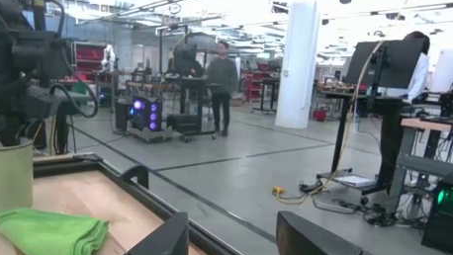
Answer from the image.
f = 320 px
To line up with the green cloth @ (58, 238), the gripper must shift left.
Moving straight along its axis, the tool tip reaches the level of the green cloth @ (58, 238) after 265 millimetres.
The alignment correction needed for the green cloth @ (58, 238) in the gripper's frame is 199 millimetres to the left and 180 millimetres down.
